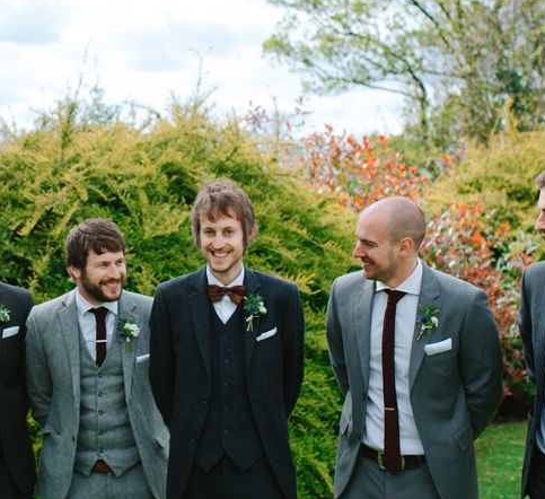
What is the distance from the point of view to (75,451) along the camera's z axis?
495 cm

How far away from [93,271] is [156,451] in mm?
1020

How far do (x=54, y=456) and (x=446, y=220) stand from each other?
7352 mm

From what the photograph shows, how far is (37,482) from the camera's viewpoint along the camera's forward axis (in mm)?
5112

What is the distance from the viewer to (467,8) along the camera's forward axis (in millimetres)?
30497

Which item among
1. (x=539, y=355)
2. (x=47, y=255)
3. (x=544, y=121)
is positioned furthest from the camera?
(x=544, y=121)

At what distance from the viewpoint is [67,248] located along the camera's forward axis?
200 inches

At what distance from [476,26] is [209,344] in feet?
81.5

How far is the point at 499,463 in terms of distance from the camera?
400 inches

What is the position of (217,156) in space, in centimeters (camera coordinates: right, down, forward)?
(-46, -77, 777)

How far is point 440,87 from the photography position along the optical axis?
30.0 metres

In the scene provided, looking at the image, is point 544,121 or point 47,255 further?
point 544,121

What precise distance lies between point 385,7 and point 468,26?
19.2ft

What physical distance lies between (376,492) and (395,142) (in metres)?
24.9

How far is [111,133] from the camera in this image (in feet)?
24.7

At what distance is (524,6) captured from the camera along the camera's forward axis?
1075 inches

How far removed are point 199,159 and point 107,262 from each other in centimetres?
289

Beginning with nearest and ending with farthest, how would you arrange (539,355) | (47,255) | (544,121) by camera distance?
(539,355), (47,255), (544,121)

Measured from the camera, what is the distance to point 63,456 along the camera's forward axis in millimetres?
4952

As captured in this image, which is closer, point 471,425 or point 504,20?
point 471,425

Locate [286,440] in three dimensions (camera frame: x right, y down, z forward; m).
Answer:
(0.07, 0.96, 4.79)

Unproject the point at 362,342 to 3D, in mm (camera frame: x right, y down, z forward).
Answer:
(445, 458, 4673)

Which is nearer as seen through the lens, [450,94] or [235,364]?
[235,364]
